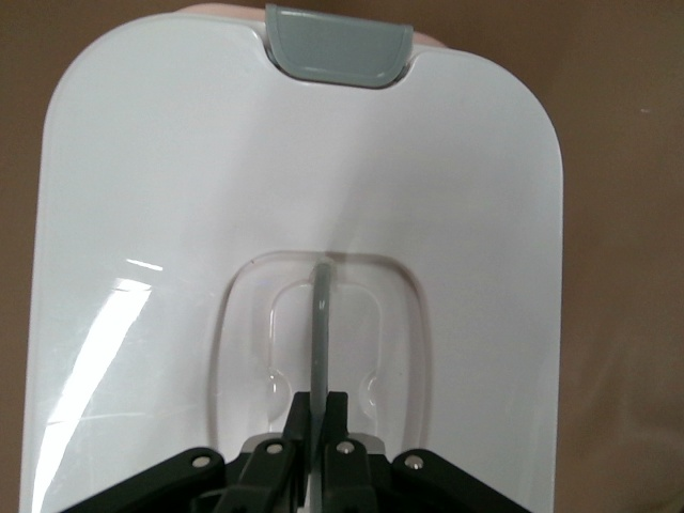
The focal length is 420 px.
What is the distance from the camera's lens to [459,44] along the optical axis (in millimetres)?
424

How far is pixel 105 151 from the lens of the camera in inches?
6.14

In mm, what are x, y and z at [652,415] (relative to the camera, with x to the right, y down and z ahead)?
(407, 204, 545)

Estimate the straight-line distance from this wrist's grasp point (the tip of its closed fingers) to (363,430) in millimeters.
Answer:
34

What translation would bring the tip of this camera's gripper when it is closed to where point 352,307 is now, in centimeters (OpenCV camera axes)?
(1.3, -4.1, 2.7)

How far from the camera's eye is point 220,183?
0.17 metres

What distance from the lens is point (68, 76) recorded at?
150mm

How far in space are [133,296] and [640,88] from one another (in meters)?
0.56

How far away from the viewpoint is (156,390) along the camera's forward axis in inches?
6.65

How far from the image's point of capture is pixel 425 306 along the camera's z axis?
18.8 cm

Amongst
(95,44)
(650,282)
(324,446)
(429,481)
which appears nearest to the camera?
(429,481)

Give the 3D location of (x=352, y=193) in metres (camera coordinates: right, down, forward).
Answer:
(0.003, -0.030, 0.182)

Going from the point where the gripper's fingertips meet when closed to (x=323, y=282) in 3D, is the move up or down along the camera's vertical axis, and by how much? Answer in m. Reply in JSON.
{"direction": "up", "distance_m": 0.053}

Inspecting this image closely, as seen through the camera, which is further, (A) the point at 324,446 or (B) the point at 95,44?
(B) the point at 95,44

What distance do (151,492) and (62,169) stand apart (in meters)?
0.12

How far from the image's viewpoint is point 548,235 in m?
0.18

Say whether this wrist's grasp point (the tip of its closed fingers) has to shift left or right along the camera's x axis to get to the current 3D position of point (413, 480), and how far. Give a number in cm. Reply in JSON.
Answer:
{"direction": "right", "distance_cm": 2.7}

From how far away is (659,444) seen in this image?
55.6 centimetres

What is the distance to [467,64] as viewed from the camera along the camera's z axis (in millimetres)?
178

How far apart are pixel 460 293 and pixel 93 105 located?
0.546 ft

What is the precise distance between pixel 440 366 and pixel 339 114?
11.9 cm

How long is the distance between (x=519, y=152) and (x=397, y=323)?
0.309 ft

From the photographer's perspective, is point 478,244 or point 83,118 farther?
point 478,244

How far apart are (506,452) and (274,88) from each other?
0.19 metres

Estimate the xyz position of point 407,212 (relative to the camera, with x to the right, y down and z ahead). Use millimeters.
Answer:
(28, -22, 184)

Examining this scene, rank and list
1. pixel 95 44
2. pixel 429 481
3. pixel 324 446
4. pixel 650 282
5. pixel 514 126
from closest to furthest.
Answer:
pixel 429 481 < pixel 324 446 < pixel 95 44 < pixel 514 126 < pixel 650 282

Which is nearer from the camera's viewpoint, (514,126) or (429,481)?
(429,481)
